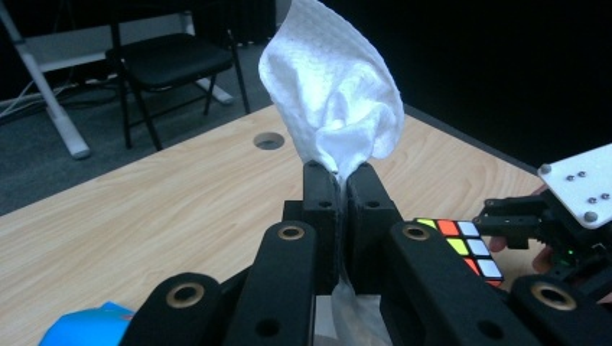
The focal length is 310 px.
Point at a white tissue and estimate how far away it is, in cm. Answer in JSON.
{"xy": [324, 72], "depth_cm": 11.8}
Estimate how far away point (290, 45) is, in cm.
12.0
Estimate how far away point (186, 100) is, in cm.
171.4
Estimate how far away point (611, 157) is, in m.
0.21
